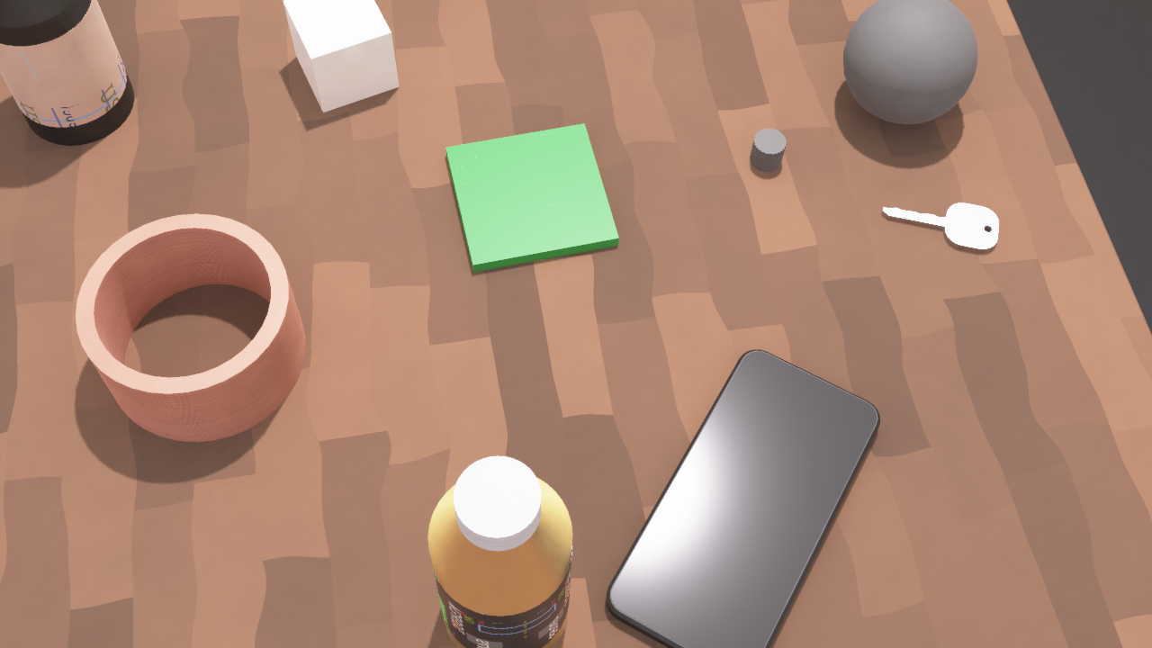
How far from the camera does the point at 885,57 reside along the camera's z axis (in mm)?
639

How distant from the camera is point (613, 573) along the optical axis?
561mm

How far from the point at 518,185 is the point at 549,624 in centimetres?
23.7

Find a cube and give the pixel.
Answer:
(342, 49)

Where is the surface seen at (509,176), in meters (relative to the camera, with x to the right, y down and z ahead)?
(-0.033, -0.074, 0.657)

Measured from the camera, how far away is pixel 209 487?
577 mm

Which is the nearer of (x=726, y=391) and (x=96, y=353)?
(x=96, y=353)

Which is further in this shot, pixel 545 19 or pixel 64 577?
pixel 545 19

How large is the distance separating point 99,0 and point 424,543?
0.37 m

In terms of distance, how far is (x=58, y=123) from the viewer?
0.65 metres

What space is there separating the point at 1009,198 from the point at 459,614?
36.1cm

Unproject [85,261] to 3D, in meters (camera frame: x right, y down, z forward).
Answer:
(-0.238, -0.030, 0.634)

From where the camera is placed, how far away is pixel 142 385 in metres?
0.55

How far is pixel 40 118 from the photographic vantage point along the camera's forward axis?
0.65 meters

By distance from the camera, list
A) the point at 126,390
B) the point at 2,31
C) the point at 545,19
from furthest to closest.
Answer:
1. the point at 545,19
2. the point at 2,31
3. the point at 126,390

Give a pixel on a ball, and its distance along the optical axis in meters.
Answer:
(910, 59), 0.635 meters

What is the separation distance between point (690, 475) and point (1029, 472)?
155 mm

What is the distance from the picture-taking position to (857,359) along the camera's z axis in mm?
616

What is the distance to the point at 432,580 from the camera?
1.830 ft
